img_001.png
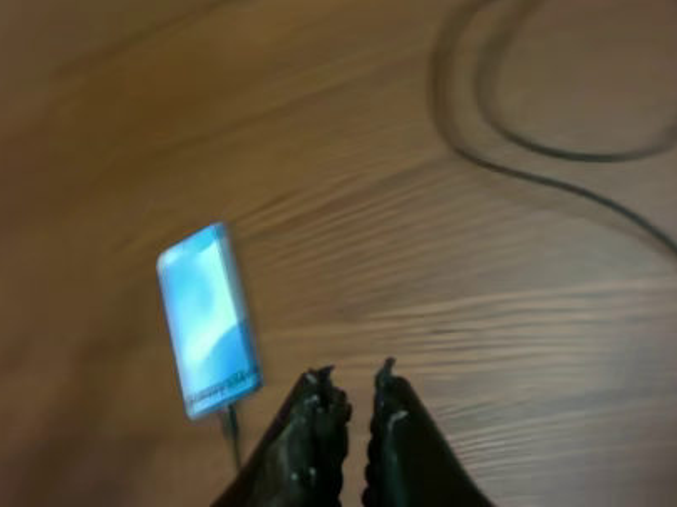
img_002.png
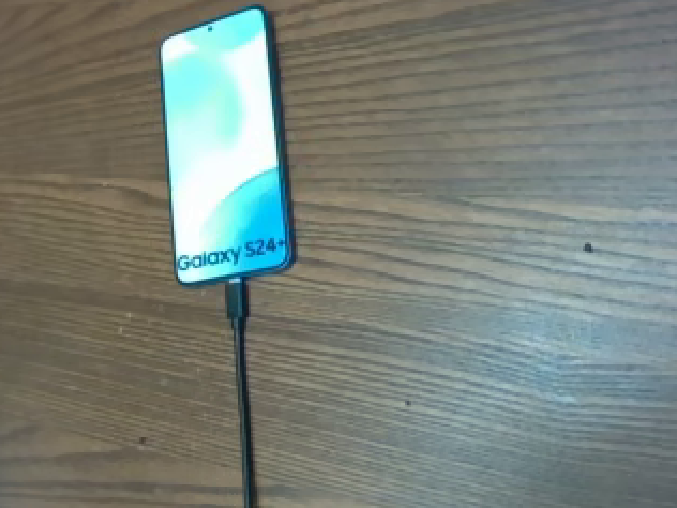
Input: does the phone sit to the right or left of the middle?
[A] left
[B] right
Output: A
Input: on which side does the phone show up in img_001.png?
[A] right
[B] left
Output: B
